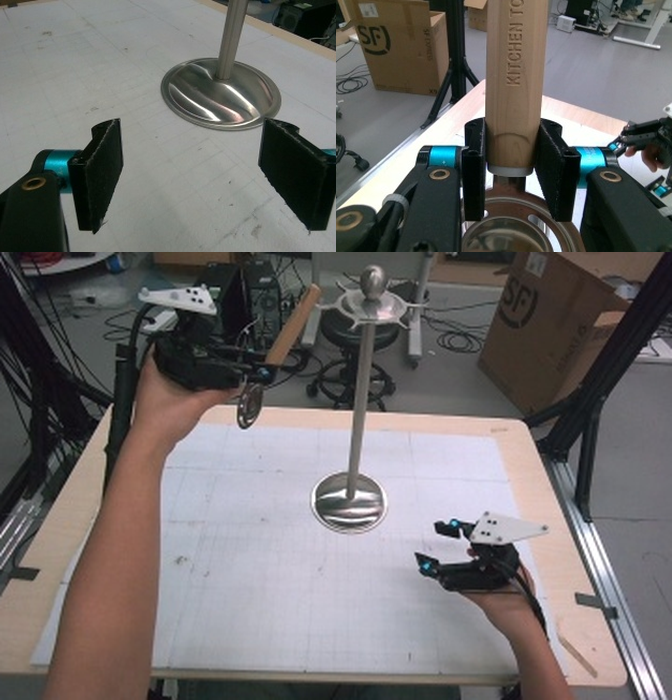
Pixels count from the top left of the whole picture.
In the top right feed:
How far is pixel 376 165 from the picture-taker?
118.5 cm

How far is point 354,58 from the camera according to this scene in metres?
2.00

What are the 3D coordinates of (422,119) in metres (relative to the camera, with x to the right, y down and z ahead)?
(-0.532, -0.042, 1.485)

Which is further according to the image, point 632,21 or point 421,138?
point 632,21

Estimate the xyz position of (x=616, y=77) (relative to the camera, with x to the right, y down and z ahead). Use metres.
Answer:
(0.983, -0.423, 2.104)

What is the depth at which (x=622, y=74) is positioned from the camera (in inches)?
84.95

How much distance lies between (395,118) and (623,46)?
2.47m

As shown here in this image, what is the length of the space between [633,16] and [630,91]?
5.716 feet

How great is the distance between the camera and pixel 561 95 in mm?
1812

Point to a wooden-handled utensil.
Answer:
(514,78)

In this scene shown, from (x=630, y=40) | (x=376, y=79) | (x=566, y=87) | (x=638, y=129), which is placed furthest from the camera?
(x=630, y=40)

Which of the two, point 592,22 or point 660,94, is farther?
point 592,22

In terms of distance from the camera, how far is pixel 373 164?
3.915 ft

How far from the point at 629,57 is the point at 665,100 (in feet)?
2.45

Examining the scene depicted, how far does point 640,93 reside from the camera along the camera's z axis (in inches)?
76.14

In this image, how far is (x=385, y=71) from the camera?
155.4 centimetres

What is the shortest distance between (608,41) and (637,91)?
41.33 inches

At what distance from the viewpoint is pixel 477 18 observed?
8.969 feet
